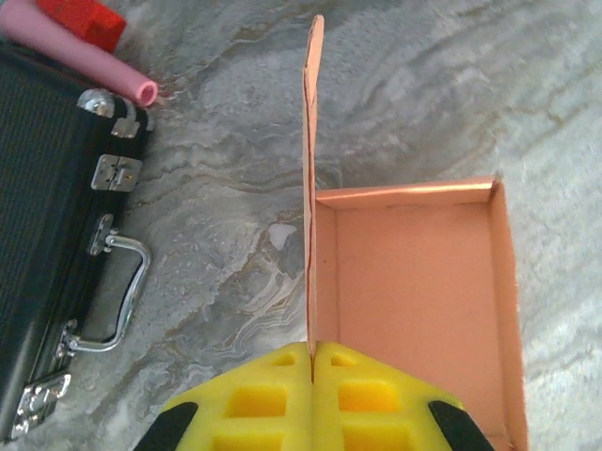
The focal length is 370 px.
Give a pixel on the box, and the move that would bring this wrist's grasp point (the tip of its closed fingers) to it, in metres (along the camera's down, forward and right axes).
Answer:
(414, 292), offset (0.008, 0.144, 0.068)

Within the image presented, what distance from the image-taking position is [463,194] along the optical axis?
0.208 m

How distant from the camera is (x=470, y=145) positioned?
237 mm

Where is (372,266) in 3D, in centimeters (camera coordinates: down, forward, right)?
(2.7, 24.5, 4.5)

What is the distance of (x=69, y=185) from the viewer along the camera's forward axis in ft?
0.820

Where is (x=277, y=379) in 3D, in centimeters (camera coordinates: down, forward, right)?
(3.0, 7.1, -0.5)

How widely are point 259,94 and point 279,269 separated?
0.432 ft

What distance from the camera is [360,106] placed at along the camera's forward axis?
25.5 centimetres

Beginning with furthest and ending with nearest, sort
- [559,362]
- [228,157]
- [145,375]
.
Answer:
[145,375]
[228,157]
[559,362]

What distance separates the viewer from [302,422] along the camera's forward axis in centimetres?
5.8

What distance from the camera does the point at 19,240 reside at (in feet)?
0.860

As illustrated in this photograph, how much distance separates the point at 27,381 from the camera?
0.936 feet

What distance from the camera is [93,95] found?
0.793 feet

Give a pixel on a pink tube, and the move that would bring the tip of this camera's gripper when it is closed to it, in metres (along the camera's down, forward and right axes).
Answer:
(86, 66), offset (-0.160, 0.193, -0.173)

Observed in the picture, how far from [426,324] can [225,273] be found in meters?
0.152

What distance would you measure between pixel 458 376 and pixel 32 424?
13.54 inches

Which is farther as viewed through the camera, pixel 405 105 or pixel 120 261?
pixel 120 261

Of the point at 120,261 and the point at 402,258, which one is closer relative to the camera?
the point at 402,258

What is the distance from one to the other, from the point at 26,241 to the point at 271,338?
18.9 centimetres
